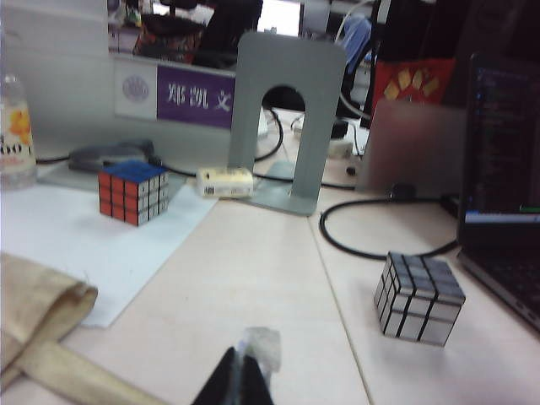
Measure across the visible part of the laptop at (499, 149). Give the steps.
Physical size ≈ 29.3 cm
Edges: (499, 58), (499, 296)
Size in pixels = 296 − 58 = 238 px
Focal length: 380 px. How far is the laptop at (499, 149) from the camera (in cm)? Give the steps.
Depth = focal length × physical size ÷ size in pixels = 380 × 29.3 ÷ 238 = 46.8 cm
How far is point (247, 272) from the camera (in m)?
0.406
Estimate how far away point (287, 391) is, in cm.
28.1
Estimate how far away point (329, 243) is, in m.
0.489
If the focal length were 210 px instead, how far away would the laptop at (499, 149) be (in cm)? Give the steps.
Depth = focal length × physical size ÷ size in pixels = 210 × 29.3 ÷ 238 = 25.9 cm
